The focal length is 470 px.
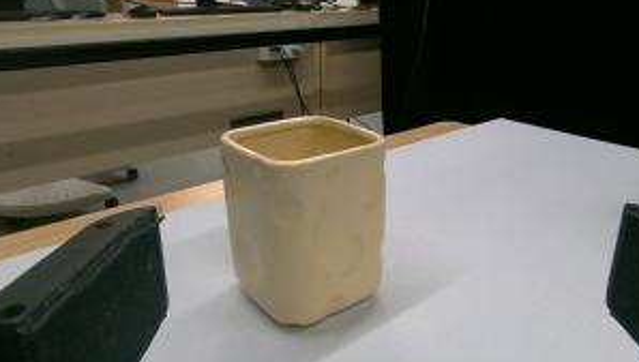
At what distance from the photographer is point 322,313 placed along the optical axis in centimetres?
28.0

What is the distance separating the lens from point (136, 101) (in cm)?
141.2

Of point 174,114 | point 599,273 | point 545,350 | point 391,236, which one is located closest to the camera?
point 545,350

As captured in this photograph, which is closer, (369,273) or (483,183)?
(369,273)

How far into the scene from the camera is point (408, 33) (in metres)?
1.543

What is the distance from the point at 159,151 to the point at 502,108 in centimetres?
115.3

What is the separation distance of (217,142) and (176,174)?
70.4 centimetres

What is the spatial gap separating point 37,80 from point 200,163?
1.132 m

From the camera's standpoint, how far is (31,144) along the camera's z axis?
4.220 ft

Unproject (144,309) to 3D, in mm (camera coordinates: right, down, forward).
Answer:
(-32, 23, 84)

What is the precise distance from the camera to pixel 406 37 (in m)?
1.548

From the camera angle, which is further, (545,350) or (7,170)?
(7,170)

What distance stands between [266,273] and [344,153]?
8.5cm

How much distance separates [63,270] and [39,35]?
52.66 inches

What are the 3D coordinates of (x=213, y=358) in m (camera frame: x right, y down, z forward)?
(-0.060, 0.100, 0.261)

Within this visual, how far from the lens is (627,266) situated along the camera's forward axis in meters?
0.082

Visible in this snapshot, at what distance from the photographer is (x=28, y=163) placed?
51.14 inches

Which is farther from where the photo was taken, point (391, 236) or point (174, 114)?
point (174, 114)

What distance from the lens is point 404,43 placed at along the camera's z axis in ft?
5.102

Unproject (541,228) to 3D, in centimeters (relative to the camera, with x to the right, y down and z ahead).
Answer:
(19.1, 4.1, 39.2)

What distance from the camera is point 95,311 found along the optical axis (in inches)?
2.69

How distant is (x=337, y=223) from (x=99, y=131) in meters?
1.305

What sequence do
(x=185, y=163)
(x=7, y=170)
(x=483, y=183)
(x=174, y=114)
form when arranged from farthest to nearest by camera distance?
(x=185, y=163), (x=174, y=114), (x=7, y=170), (x=483, y=183)
